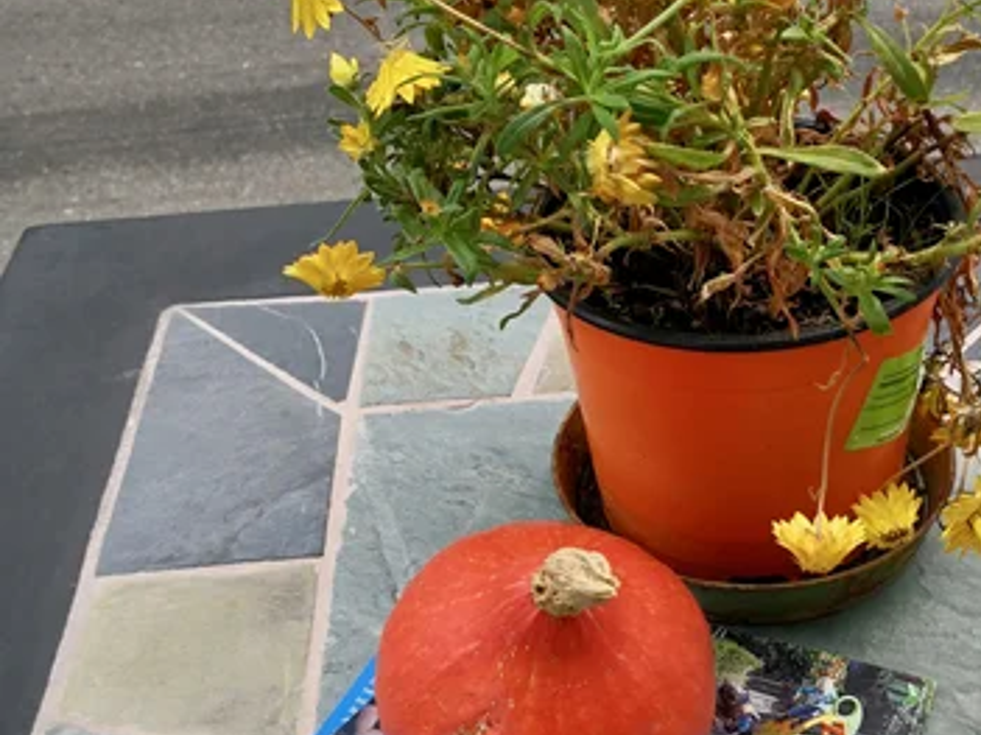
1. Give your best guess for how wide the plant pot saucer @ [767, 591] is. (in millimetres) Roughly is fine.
Best guess: 144 mm.
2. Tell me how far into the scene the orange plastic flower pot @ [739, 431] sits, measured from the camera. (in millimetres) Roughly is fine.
856 mm from the camera.
